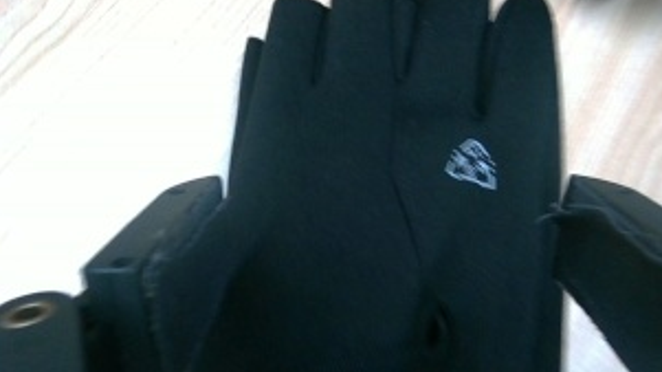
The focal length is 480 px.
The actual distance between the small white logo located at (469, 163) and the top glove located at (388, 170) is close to 1.1 inches.
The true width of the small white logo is 0.6 inches.
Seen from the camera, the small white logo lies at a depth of 6.3 inches.
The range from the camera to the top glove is 6.1 inches.
